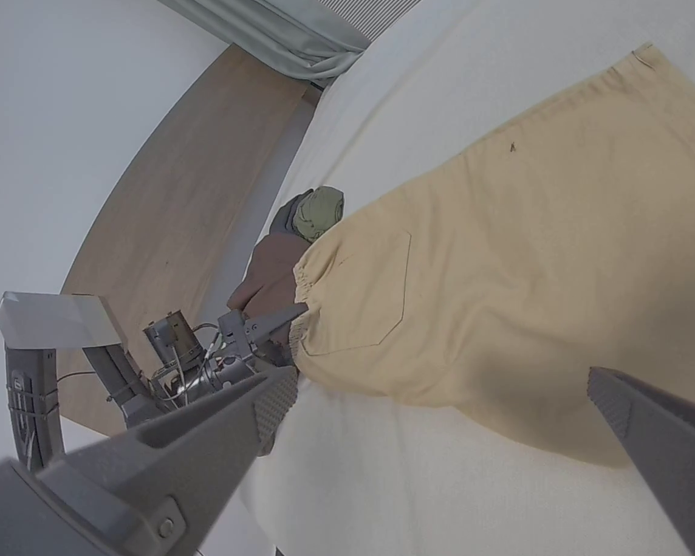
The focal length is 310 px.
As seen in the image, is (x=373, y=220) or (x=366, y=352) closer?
(x=366, y=352)

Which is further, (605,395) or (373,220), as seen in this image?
(373,220)

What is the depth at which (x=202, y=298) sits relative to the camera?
3.184 feet

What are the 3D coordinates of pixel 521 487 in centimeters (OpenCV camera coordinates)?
(9.4, 13.2, 15.7)

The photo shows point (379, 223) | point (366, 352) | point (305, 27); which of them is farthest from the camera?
point (305, 27)

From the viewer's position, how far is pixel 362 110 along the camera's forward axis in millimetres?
677

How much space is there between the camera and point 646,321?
120 mm

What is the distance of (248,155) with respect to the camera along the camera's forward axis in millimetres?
1111

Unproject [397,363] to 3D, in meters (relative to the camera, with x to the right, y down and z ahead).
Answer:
(0.038, 0.070, 0.259)

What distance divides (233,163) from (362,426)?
40.54 inches

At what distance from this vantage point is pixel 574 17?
8.18 inches

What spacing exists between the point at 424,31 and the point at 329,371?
757 mm

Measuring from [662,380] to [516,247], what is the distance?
0.132 metres

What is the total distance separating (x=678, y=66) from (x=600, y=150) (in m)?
0.096

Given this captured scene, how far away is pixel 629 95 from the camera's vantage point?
0.145 metres

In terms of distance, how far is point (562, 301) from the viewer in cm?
16.6

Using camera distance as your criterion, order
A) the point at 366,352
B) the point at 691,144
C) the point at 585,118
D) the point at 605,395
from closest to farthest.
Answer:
the point at 605,395, the point at 691,144, the point at 585,118, the point at 366,352

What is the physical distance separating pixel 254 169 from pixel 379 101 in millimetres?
656

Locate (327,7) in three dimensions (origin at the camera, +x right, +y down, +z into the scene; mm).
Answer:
(-153, -1084, 1030)

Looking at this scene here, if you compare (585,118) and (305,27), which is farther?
(305,27)

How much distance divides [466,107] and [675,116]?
0.830ft

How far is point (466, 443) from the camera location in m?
0.202

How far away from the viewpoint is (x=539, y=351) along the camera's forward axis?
166 mm
